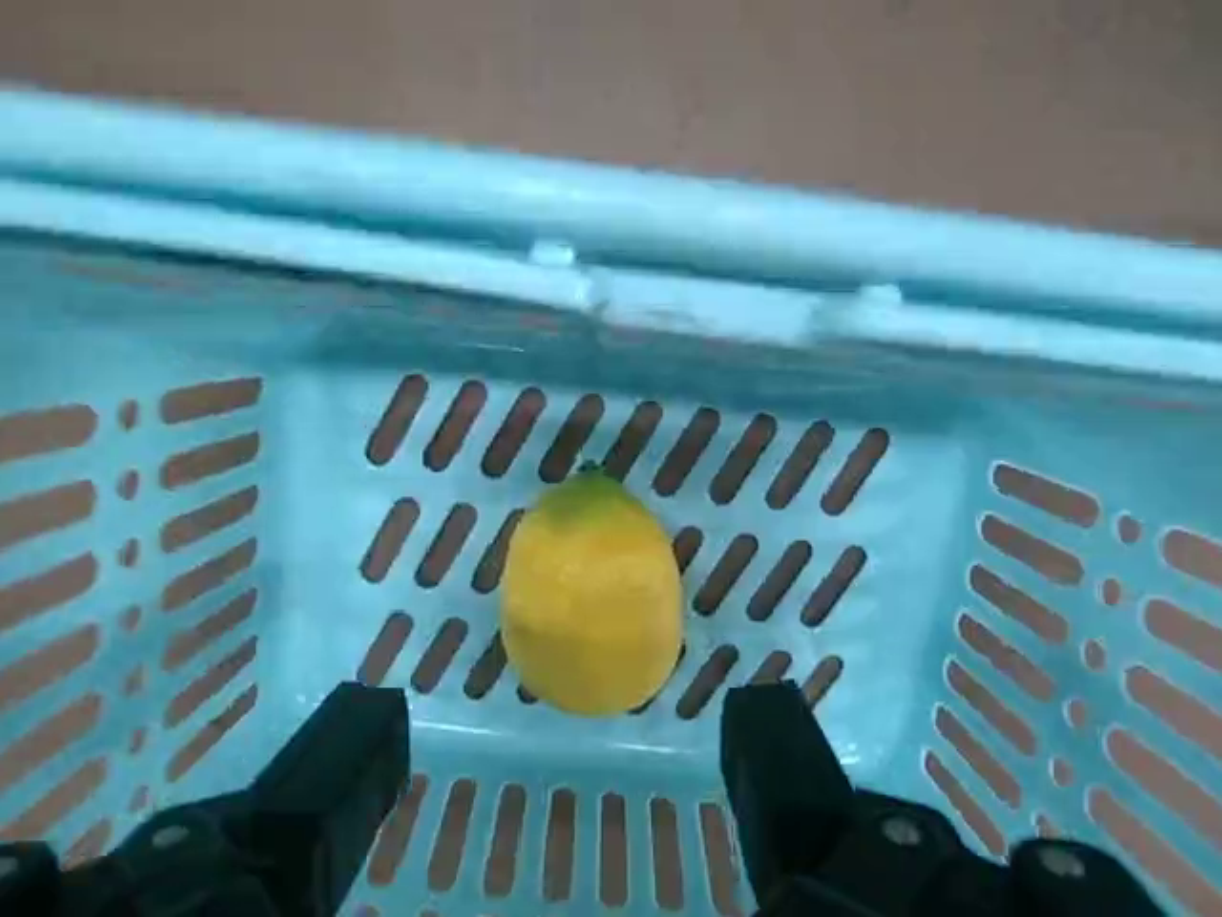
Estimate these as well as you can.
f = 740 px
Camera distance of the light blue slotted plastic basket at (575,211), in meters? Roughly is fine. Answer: 0.09 m
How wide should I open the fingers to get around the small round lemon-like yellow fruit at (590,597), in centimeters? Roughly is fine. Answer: 6 cm
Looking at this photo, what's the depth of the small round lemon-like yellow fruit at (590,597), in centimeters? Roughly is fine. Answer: 24 cm
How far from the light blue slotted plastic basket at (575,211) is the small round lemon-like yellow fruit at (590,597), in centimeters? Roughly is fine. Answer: 16 cm
